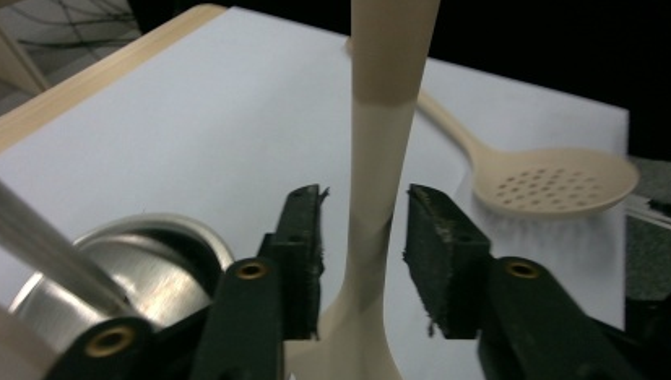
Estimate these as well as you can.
Of point column 525, row 343 and point column 181, row 202, the lower depth value goes to point column 525, row 343.
Of point column 267, row 20 and point column 186, row 112, the lower depth value goes to point column 186, row 112.
Of point column 481, row 112 and point column 450, row 348, the lower depth value goes to point column 450, row 348.
The estimated depth of point column 454, row 150 from the camera is 33.1 cm.
Measured point to point, point column 181, row 202 and point column 481, row 112 are 30.1 cm apart.
The distance of point column 186, row 112 from point column 454, row 150 is about 26.8 cm.
The distance from point column 525, row 343 to point column 267, row 20 is 52.6 cm.
